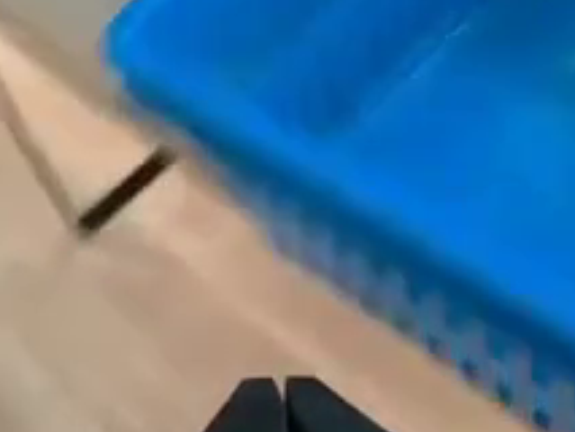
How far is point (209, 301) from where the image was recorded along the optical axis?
0.36 metres

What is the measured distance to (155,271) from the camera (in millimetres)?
373

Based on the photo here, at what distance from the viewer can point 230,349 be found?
1.131 feet

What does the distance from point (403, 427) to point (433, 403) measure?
0.046 ft

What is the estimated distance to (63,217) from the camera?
0.40 m

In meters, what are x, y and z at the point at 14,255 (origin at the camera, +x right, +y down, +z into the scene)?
(-0.125, 0.018, 0.391)

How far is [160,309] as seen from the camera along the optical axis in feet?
1.19

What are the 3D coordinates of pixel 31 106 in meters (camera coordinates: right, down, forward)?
(-0.133, -0.056, 0.448)

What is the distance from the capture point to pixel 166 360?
1.138 feet

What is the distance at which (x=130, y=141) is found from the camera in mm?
420

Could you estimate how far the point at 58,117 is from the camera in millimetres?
440

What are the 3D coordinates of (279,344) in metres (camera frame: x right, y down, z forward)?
(-0.004, 0.050, 0.343)

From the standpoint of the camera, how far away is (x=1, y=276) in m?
0.39
